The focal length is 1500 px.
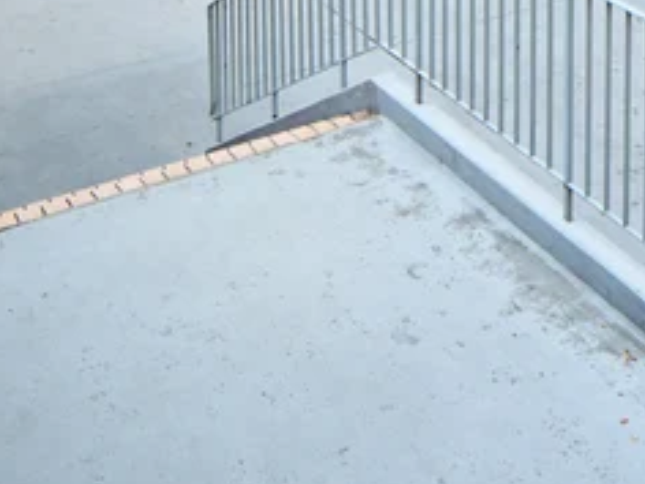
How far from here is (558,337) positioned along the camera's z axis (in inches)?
210

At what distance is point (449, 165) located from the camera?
21.7 feet

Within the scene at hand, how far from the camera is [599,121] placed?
7.32 metres

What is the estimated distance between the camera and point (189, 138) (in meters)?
9.64

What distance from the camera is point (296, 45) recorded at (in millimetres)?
8584

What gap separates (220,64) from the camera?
995 centimetres

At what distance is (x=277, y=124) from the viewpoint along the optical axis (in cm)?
834

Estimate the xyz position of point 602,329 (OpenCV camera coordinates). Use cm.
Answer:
(101, 32, 537)

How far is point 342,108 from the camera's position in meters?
7.64

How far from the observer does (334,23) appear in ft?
28.5
